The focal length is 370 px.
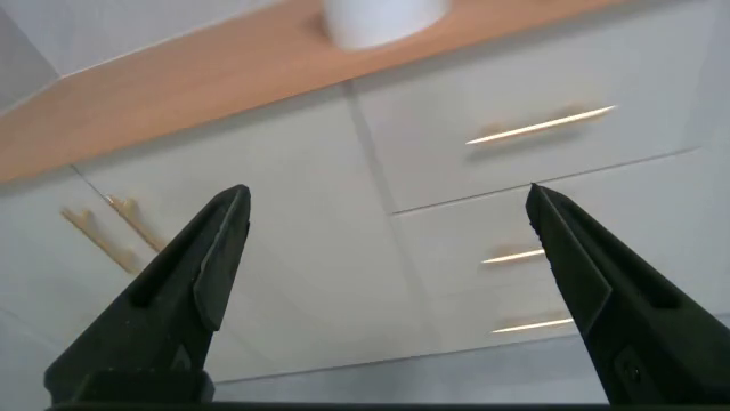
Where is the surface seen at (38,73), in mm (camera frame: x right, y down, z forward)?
(-807, -322, 919)

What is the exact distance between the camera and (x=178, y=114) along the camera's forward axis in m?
0.446

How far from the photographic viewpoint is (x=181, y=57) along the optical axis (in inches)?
28.01

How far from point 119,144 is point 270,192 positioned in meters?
0.199

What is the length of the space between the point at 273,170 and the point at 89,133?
0.238m

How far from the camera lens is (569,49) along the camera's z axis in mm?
420

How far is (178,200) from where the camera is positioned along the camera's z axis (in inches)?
21.67

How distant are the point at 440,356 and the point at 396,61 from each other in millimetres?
754

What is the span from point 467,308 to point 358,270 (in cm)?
24.5

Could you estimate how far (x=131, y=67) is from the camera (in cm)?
78.2

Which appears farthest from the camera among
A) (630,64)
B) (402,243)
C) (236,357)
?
(236,357)

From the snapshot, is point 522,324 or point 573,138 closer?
point 573,138

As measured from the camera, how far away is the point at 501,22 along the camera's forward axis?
38.9cm

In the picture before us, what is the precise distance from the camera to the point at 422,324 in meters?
0.778

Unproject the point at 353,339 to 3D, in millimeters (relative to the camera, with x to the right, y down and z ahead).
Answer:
(-23, 296, 811)

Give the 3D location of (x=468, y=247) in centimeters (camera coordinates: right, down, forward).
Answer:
(17.6, 7.3, 62.8)

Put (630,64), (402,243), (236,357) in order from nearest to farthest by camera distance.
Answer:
1. (630,64)
2. (402,243)
3. (236,357)

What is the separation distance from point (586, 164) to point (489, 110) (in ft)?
0.591

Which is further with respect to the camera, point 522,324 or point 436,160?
point 522,324

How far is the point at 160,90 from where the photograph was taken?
0.552 meters

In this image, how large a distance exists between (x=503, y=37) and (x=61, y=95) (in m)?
0.882

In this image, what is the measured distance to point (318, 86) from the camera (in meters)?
0.426

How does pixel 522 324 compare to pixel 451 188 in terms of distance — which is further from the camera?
pixel 522 324
